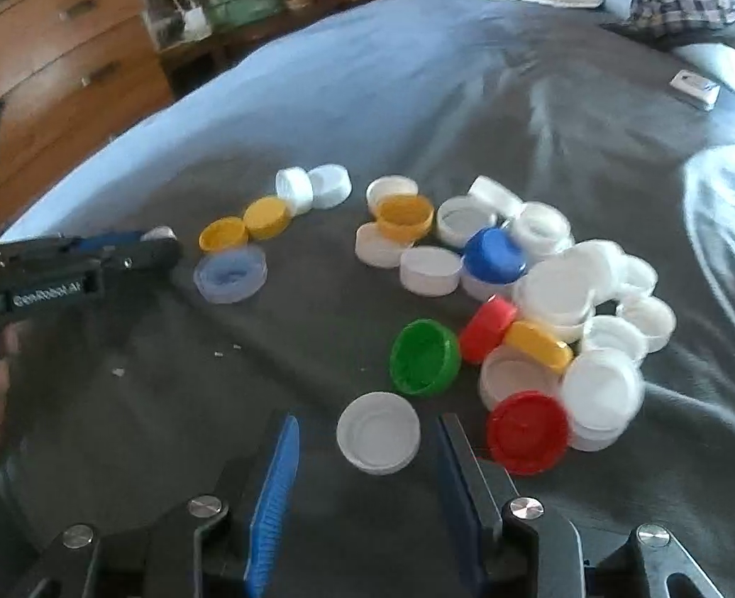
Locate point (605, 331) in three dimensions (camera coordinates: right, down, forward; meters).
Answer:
(0.101, 0.013, 0.165)

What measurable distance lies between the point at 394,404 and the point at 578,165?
0.227 m

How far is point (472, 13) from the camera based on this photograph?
1.885ft

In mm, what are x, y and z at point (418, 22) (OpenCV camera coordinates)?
(76, -407, 546)

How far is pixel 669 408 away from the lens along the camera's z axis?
0.148 metres

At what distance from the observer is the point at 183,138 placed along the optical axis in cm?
37.8

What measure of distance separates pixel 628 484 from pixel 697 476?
3.5 centimetres

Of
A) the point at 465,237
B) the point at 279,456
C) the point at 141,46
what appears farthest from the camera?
the point at 141,46

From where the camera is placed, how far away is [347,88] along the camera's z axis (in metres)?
0.394

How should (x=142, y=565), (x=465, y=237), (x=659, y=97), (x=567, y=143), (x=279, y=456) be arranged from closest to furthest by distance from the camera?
(x=142, y=565), (x=279, y=456), (x=465, y=237), (x=567, y=143), (x=659, y=97)

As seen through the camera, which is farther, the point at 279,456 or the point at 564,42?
the point at 564,42

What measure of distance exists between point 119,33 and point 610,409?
3.756ft

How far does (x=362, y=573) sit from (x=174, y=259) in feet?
0.632

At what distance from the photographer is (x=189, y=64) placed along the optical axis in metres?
1.028

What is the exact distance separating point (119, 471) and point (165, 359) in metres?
0.061

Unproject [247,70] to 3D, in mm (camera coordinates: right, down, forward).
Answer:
(-148, -288, 481)

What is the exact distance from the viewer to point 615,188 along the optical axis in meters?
0.253

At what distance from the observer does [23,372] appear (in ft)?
0.683

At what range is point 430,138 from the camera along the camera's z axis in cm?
31.0

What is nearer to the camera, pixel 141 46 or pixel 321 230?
pixel 321 230

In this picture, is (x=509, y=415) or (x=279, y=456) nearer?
(x=279, y=456)

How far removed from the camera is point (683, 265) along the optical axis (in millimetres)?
200

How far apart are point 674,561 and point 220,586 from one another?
8.2 centimetres
